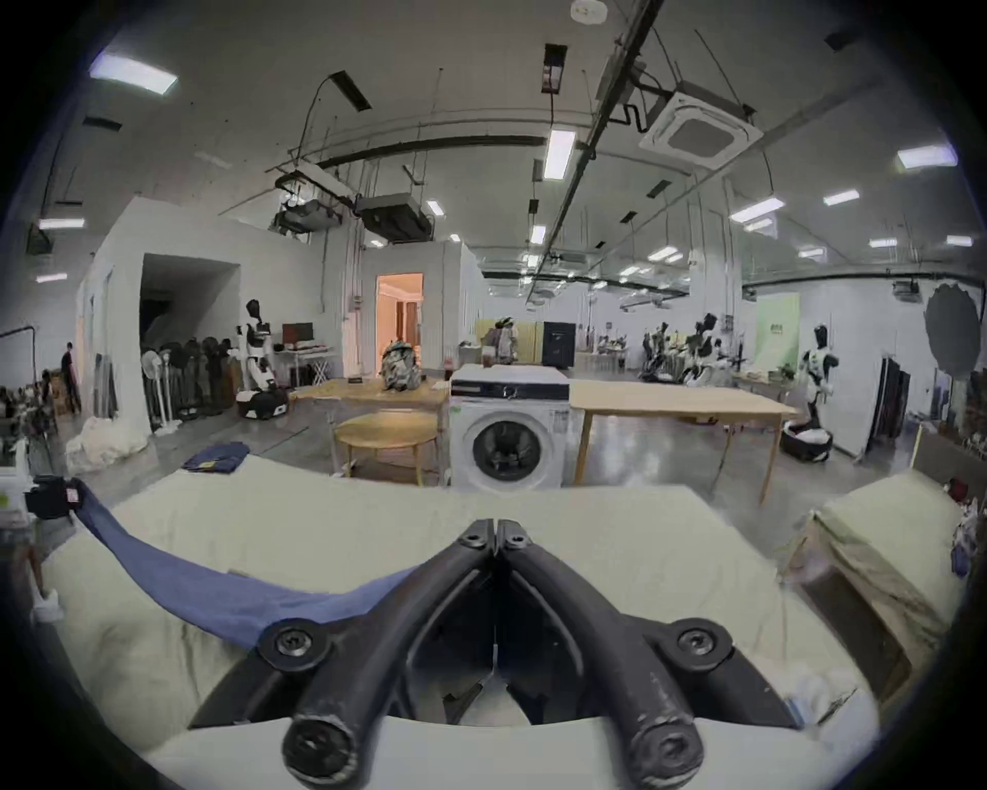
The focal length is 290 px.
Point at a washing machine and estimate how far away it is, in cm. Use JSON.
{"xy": [509, 412], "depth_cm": 140.1}
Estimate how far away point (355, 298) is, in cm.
587.2
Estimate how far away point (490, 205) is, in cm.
744.6
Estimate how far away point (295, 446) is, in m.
2.42
